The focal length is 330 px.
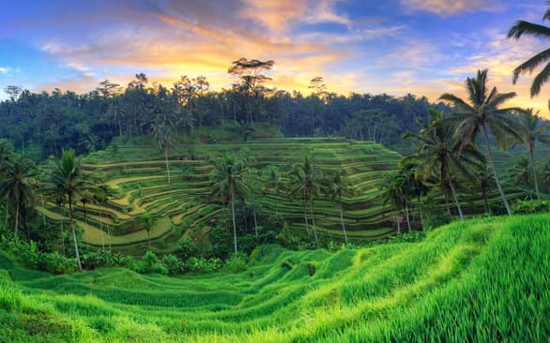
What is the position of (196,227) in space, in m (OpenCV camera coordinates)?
(-9.89, 6.83, 41.69)

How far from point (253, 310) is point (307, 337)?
26.7 feet

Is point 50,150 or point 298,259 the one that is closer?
point 298,259

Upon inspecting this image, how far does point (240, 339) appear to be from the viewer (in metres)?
4.62

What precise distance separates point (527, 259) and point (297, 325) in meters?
3.68

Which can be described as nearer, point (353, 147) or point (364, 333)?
point (364, 333)

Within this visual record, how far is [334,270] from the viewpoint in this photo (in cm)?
1560

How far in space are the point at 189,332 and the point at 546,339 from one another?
23.8ft

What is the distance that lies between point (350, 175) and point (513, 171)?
26.3 metres

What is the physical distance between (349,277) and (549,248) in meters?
6.13

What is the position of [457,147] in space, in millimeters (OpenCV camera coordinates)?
(13489, -1874, 25041)

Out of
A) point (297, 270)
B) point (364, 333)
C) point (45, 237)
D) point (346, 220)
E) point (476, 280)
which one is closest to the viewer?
point (364, 333)

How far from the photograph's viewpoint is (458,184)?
3071cm

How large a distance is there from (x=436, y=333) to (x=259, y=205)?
45.0 meters

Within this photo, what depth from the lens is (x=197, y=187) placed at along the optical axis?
52.9 meters

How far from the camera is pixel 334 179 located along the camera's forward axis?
41033 millimetres

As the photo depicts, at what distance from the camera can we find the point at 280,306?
11777mm

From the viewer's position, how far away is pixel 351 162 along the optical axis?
216ft

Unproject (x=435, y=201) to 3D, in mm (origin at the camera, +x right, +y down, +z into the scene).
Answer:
(21518, 3928, 46130)

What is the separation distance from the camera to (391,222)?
46140mm

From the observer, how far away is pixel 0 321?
17.5ft

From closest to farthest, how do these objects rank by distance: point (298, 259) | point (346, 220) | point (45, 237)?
1. point (298, 259)
2. point (45, 237)
3. point (346, 220)

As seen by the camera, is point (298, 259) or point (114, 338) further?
point (298, 259)
